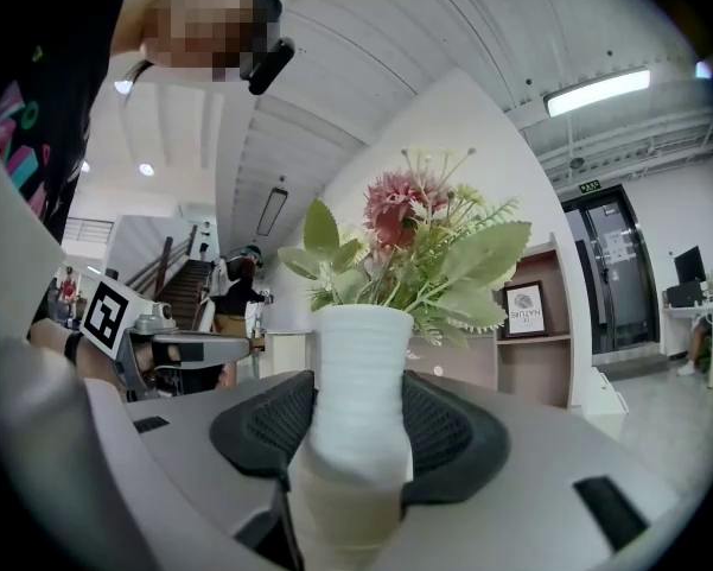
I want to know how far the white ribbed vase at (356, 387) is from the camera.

0.085 m.

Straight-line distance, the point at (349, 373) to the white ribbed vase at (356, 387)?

0.008 m.

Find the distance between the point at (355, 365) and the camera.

0.087 m.

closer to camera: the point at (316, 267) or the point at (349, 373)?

The point at (349, 373).

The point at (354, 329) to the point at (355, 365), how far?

0.018 m.

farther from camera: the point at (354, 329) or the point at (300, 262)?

The point at (300, 262).

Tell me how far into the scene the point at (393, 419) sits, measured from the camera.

0.084 m.

